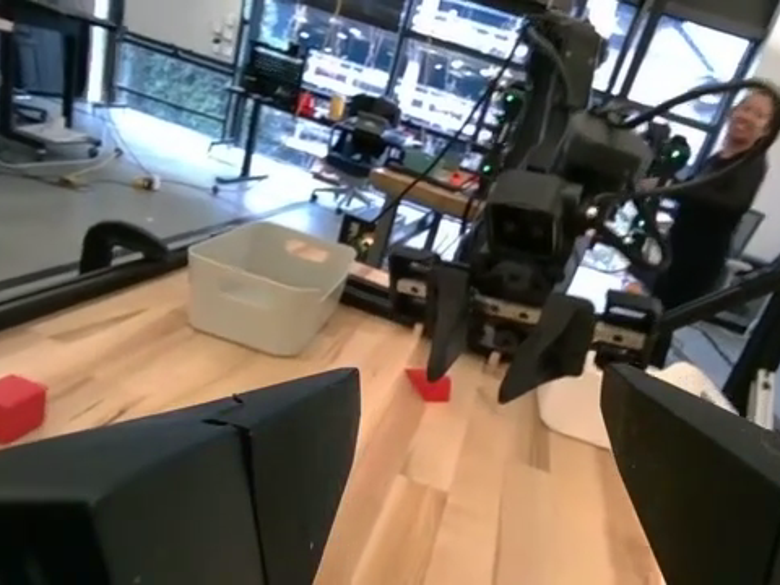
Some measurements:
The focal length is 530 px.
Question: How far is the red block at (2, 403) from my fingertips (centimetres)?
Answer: 37.2

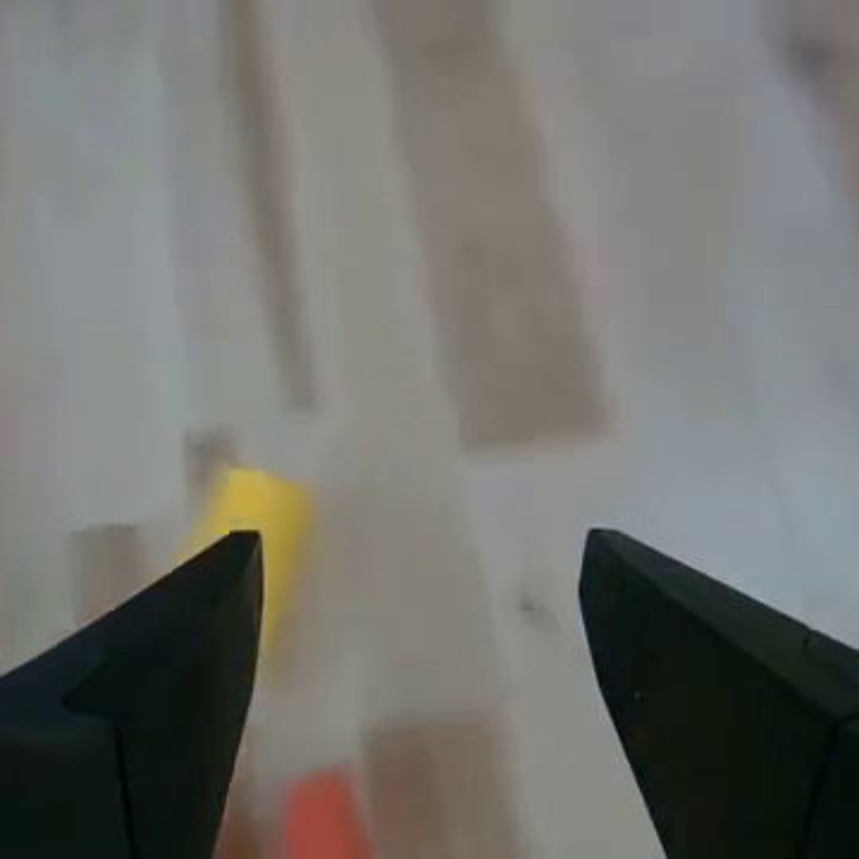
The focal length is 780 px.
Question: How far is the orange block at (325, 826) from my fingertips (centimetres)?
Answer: 11.1

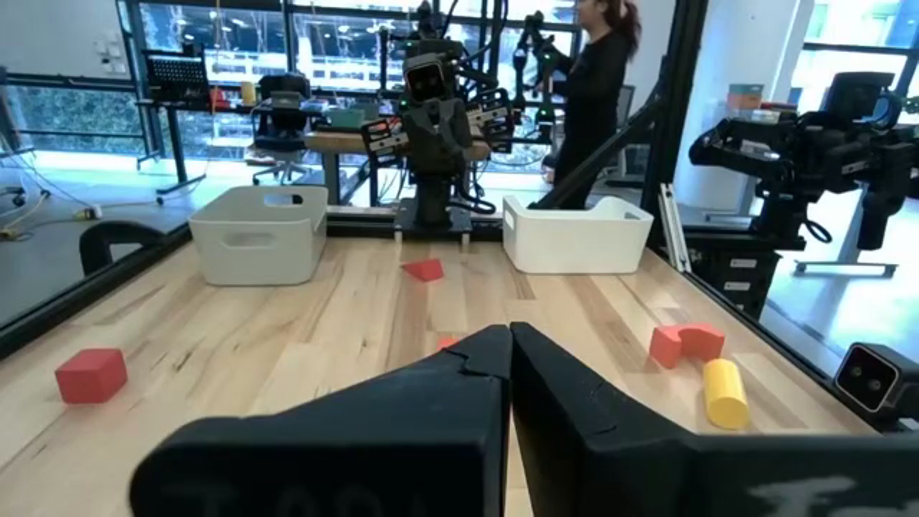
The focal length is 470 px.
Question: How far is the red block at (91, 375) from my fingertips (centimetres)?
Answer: 38.2

